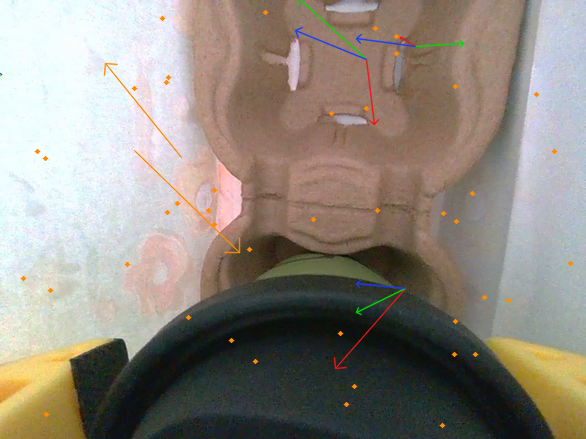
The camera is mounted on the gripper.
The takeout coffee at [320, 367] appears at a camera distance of 57mm.
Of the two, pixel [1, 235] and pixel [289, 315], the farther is pixel [1, 235].
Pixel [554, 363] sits 73mm from the camera.
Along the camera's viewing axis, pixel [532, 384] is 72mm out.
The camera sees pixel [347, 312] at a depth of 62mm.
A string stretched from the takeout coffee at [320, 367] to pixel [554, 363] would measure 52mm.
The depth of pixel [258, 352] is 61mm.
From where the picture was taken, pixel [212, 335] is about 66mm away.
